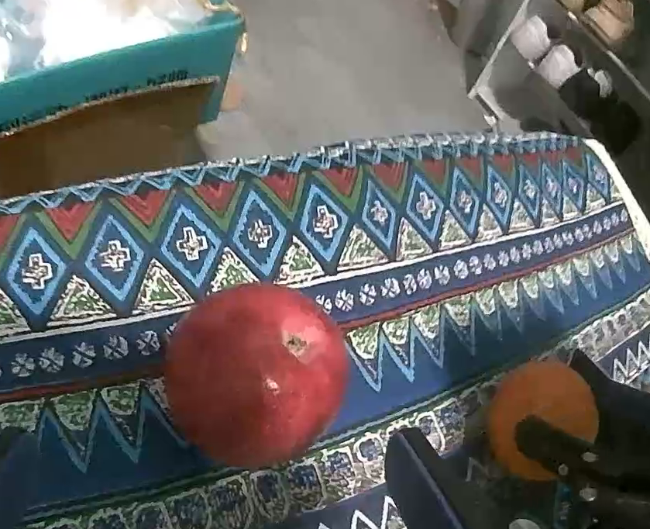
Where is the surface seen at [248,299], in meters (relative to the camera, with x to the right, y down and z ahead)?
(-0.027, 0.012, 0.166)

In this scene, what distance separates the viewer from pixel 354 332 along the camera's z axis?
24.1cm

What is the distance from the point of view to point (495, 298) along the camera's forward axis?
0.292 meters

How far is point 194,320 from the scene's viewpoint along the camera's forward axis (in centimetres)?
16.3

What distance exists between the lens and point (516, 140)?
1.166ft

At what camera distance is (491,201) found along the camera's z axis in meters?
0.311

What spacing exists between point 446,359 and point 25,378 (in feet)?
0.703

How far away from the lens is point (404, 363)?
0.247 metres

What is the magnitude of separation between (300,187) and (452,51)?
1.225 m

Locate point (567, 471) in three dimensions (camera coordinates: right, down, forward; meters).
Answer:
(0.106, 0.081, 0.167)

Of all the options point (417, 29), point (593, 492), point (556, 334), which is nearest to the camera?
point (593, 492)

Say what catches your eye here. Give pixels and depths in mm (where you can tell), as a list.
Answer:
- red apple [256,375]: 149 mm
- patterned tablecloth [74,274]: 190 mm
- teal box [59,95]: 301 mm
- shoe rack [624,10]
- orange [543,406]: 212 mm

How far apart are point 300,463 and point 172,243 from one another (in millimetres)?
118

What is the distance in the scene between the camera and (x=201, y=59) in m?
0.369

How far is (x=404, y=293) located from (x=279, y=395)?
0.129m

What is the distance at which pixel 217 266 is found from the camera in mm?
219

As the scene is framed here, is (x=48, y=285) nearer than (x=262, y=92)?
Yes

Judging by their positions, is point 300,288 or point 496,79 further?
point 496,79
